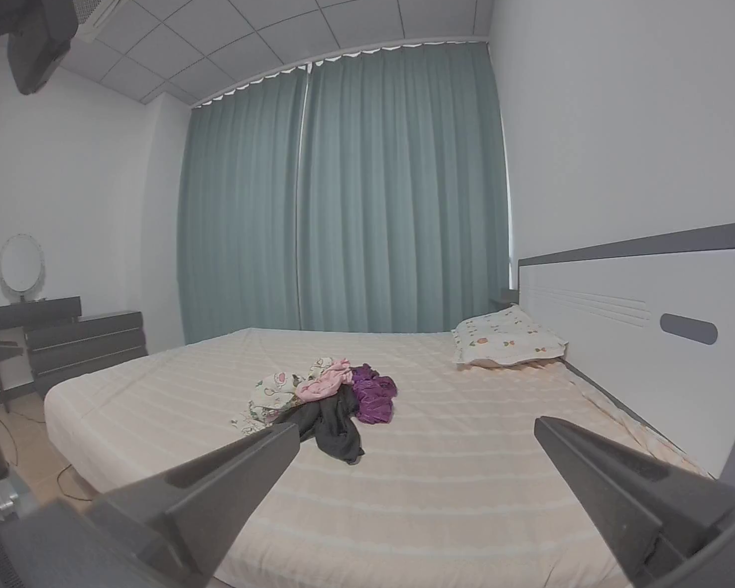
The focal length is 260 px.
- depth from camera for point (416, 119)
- approx. 1.82 metres
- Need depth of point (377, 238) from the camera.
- approx. 1.99 metres
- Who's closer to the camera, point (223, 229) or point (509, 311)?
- point (509, 311)
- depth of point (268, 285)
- approx. 2.31 metres
